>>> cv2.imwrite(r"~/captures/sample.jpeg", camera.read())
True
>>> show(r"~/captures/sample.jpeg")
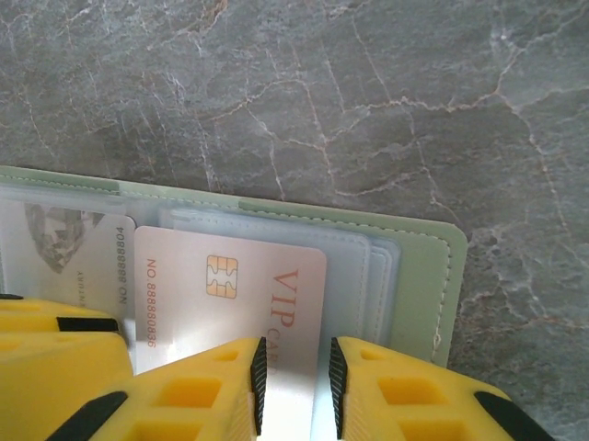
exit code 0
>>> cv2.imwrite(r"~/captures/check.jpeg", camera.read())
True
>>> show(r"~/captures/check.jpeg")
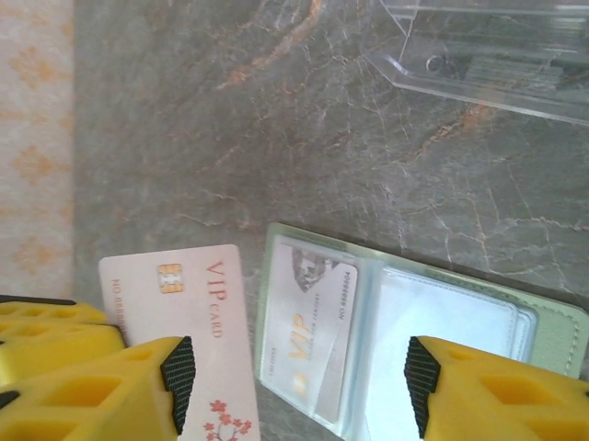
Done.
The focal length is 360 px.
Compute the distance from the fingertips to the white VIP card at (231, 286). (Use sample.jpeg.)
1.0 inches

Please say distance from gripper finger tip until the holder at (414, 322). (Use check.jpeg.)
3.2 inches

